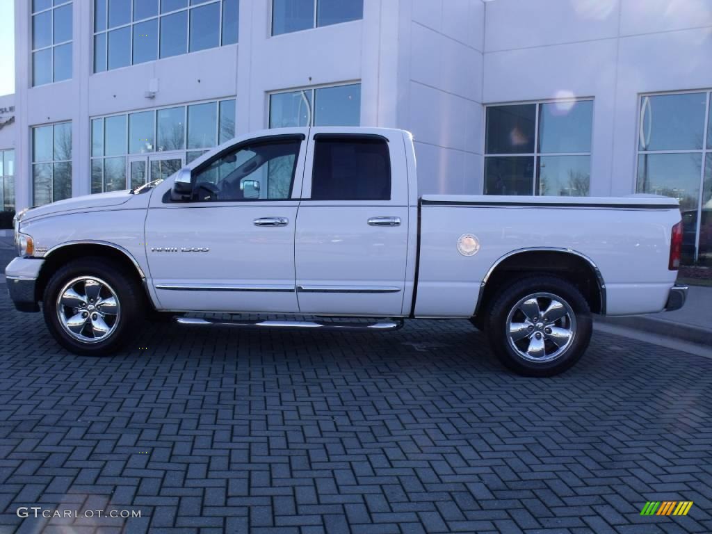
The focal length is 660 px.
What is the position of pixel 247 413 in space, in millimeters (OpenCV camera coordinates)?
(-768, 1034, 4684)

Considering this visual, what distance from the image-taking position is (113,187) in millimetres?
22844

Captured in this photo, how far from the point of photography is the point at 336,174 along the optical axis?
5941mm

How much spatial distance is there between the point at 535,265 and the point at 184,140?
1617 centimetres

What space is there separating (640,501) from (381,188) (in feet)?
10.8

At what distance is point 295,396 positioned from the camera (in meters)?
5.12

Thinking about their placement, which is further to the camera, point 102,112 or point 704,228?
point 102,112

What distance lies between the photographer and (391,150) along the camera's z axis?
5.95m

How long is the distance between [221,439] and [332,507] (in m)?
1.13

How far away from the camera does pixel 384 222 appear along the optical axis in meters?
5.67

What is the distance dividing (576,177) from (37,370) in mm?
14212

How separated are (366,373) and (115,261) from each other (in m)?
2.54

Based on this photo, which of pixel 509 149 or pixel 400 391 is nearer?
pixel 400 391

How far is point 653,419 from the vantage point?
4816mm

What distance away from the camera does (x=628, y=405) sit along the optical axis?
515 centimetres

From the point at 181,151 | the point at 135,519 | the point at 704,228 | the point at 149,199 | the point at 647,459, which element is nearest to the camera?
the point at 135,519

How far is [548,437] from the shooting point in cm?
438

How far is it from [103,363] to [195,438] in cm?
222

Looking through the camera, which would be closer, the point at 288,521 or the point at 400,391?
the point at 288,521

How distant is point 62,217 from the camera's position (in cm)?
608

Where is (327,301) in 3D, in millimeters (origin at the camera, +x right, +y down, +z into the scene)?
(-247, 302, 5828)

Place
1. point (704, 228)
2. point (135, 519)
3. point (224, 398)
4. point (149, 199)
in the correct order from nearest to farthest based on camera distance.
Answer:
point (135, 519), point (224, 398), point (149, 199), point (704, 228)

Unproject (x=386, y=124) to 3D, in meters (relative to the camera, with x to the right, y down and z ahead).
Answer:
(0.68, -3.18, 14.83)
